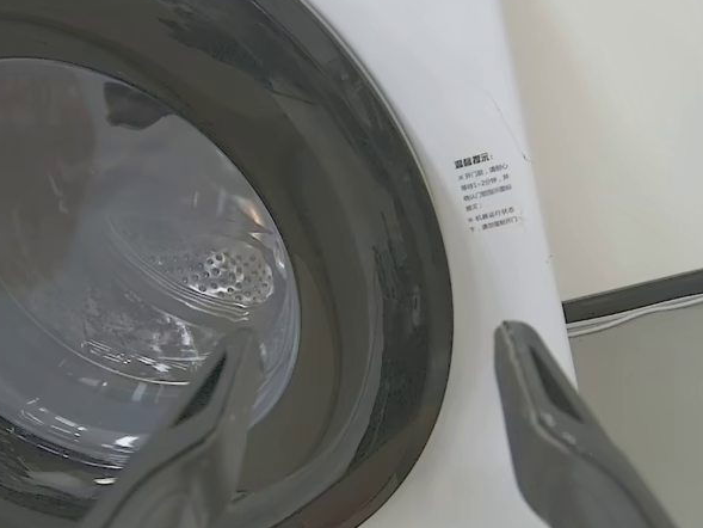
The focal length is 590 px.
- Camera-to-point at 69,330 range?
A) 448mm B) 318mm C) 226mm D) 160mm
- A
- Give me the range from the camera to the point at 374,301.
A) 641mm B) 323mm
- B
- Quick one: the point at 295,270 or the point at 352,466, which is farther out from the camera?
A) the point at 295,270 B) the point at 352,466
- B
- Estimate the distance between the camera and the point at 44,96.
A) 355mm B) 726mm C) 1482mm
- A
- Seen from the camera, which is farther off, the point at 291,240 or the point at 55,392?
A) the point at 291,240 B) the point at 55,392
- B
